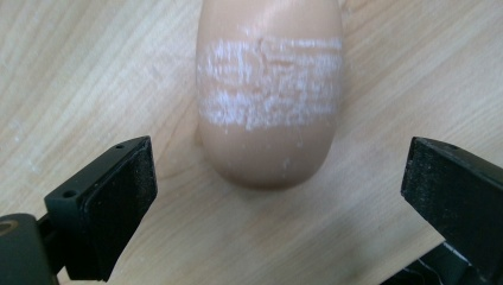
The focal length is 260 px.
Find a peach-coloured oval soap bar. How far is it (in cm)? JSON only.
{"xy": [269, 40], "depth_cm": 9.0}
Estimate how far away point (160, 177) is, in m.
0.131
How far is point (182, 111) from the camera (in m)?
0.122
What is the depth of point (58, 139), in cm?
12.7
